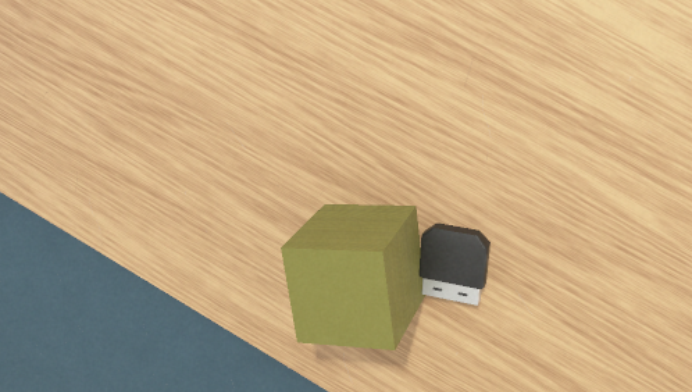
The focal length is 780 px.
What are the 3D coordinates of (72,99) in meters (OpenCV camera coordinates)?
(-0.166, -0.059, 0.490)

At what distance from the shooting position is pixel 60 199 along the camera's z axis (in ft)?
1.72

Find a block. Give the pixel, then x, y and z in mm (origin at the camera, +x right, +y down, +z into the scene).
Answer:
(355, 275), at (5, 40, 394)

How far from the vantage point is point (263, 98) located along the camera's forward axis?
0.44 metres

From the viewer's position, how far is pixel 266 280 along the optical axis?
49.0 cm

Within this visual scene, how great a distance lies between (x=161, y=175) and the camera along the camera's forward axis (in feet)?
1.60

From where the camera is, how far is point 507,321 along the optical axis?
1.439 feet

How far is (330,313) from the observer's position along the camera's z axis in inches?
16.07

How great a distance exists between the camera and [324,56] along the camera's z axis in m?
0.42

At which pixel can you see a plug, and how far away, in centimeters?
[453,263], 42.5 centimeters

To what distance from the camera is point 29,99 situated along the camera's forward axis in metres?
0.50

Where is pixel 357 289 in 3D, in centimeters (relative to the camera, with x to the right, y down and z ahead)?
(0.6, 4.7, 39.6)

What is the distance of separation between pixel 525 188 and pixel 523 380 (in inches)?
4.72
